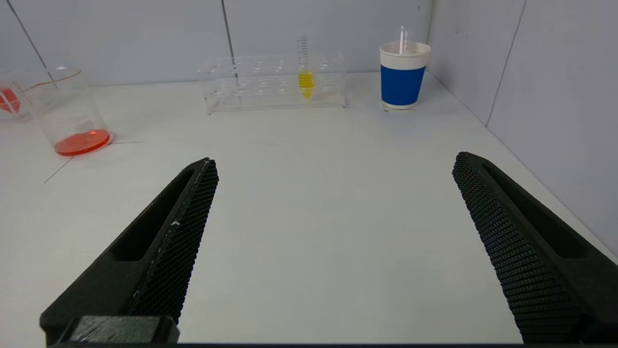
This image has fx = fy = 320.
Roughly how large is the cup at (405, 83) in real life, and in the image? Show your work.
Physical size ~ 10.9 cm
Edge pixels: (405, 41), (405, 108)
Apparent size = 108 - 41 = 67 px
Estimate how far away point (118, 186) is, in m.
0.38
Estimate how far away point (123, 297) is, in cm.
6.7
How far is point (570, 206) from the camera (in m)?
0.32
